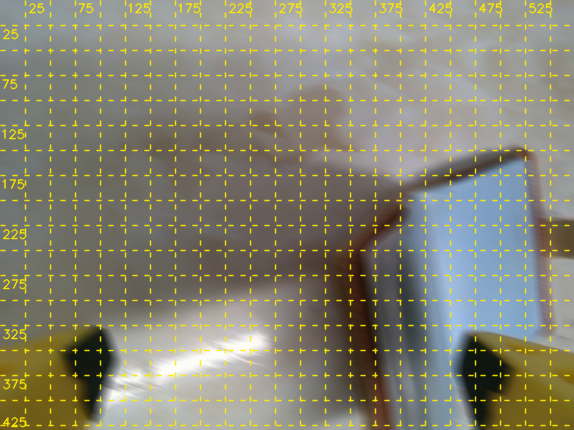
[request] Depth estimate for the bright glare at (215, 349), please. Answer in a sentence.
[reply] The distance between the lens and the bright glare at (215, 349) is 12.7cm.
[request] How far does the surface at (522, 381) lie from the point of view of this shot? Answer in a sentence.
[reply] The surface at (522, 381) has a depth from the camera of 7.0cm.
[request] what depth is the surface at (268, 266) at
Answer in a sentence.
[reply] The surface at (268, 266) lies at roughly 13.2cm from the camera.
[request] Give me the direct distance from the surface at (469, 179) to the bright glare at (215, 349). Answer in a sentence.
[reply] A string stretched from the surface at (469, 179) to the bright glare at (215, 349) would measure 12.6cm.
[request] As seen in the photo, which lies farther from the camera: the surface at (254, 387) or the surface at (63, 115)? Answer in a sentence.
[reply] Of the surface at (254, 387) and the surface at (63, 115), the more remote from the camera is the surface at (254, 387).
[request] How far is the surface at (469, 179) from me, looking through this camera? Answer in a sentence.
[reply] Relative to the camera, the surface at (469, 179) sits at a depth of 15.3cm.
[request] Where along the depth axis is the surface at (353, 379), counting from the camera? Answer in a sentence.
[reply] The picture puts the surface at (353, 379) at a depth of 15.2cm.
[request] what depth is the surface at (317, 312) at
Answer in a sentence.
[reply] The range from the camera to the surface at (317, 312) is 14.1cm.
